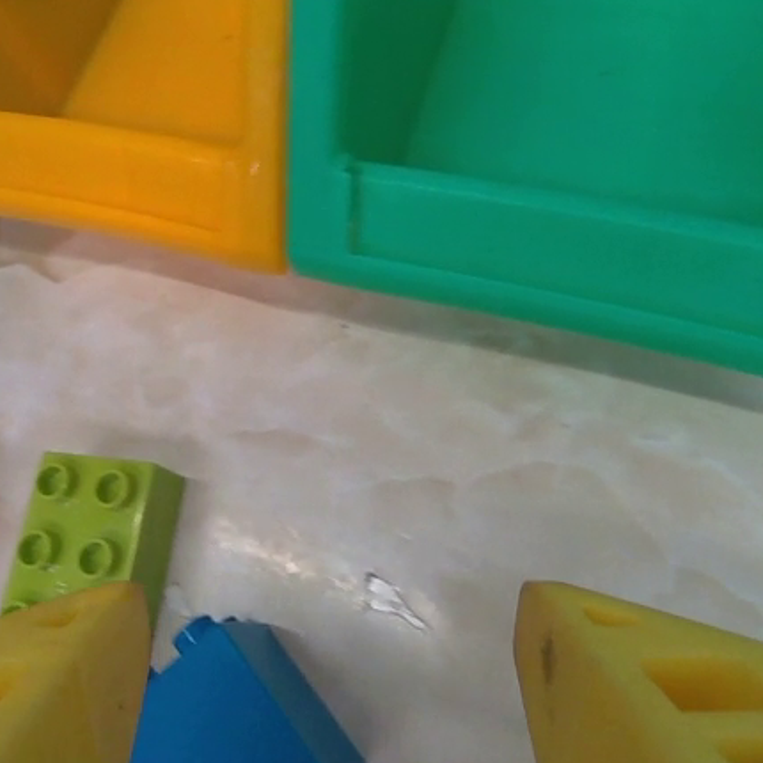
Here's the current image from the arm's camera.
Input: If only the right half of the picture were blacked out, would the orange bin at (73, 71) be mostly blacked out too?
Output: no
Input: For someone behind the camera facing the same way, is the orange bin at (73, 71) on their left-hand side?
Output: yes
